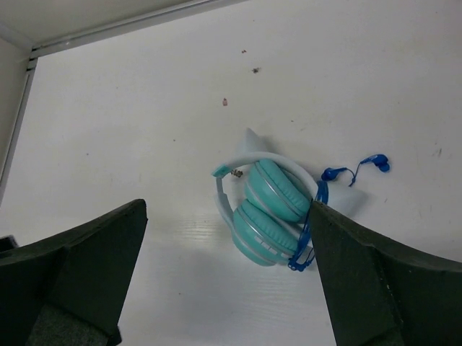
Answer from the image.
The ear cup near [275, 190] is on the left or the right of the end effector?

right

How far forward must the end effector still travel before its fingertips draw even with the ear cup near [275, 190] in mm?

105

